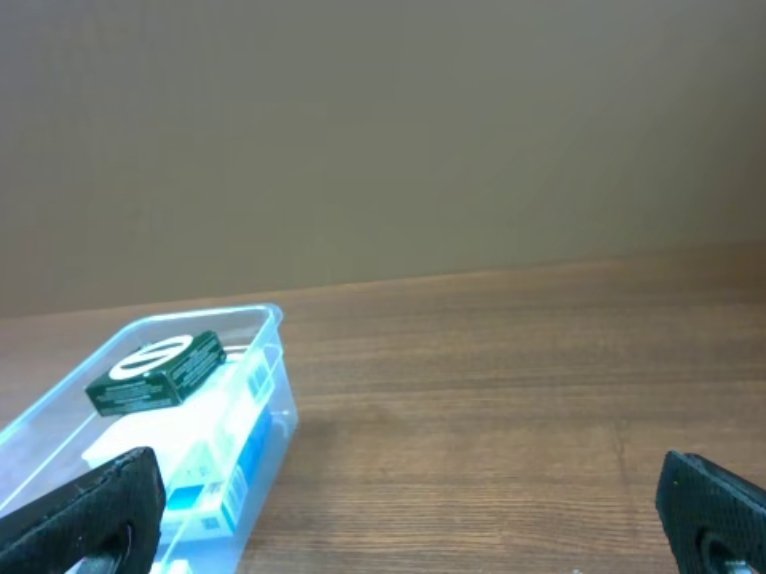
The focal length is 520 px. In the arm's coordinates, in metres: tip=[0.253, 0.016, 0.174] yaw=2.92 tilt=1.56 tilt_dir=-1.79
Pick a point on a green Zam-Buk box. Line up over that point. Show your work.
Green Zam-Buk box: pixel (153, 380)
Where the gripper would land: below the image
Offset right in the image ≈ -0.190 m
Offset up in the image ≈ 0.198 m
Image right, in the arm's axes = (cos(yaw), sin(yaw)) = (cos(2.92), sin(2.92)) = (-0.976, 0.220)
Image up, in the arm's axes = (-sin(yaw), cos(yaw)) = (-0.220, -0.976)
Move = offset right · image right + offset up · image up = -0.190 · (-0.976, 0.220) + 0.198 · (-0.220, -0.976) = (0.142, -0.235) m
Target = tip + move = (0.253, 0.016) + (0.142, -0.235) = (0.395, -0.219) m
Distance to move = √(0.142² + (-0.235)²) = 0.275 m
Lined up already (within 0.02 m)? 0.275 ≥ 0.02, so no
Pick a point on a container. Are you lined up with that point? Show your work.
Container: pixel (217, 453)
Where the gripper would land: below the image
Offset right in the image ≈ -0.144 m
Offset up in the image ≈ 0.160 m
Image right, in the arm's axes = (cos(yaw), sin(yaw)) = (cos(2.92), sin(2.92)) = (-0.976, 0.220)
Image up, in the arm's axes = (-sin(yaw), cos(yaw)) = (-0.220, -0.976)
Move = offset right · image right + offset up · image up = -0.144 · (-0.976, 0.220) + 0.160 · (-0.220, -0.976) = (0.105, -0.188) m
Target = tip + move = (0.253, 0.016) + (0.105, -0.188) = (0.358, -0.172) m
Distance to move = √(0.105² + (-0.188)²) = 0.215 m
Lined up (within 0.02 m)? 0.215 ≥ 0.02, so no
